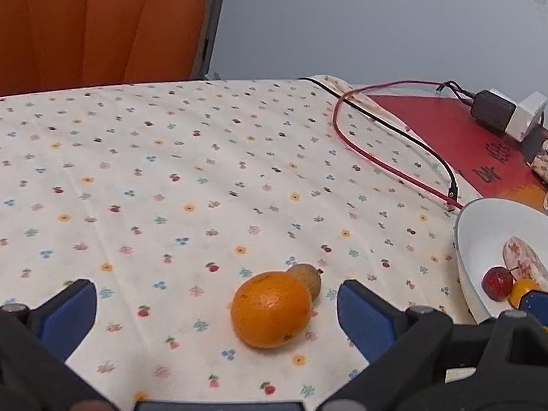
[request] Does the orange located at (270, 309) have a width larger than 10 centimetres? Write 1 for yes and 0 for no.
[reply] 0
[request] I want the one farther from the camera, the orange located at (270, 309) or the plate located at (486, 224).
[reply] plate
